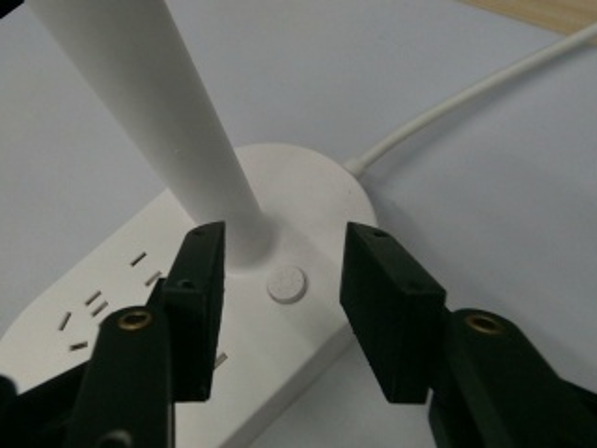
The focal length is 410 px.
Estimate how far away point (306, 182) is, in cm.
16.5
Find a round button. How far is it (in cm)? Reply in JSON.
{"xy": [284, 282], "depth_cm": 14.4}
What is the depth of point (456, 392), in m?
0.062
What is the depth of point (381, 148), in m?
0.184
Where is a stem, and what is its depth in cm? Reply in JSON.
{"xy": [148, 103], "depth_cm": 8.6}
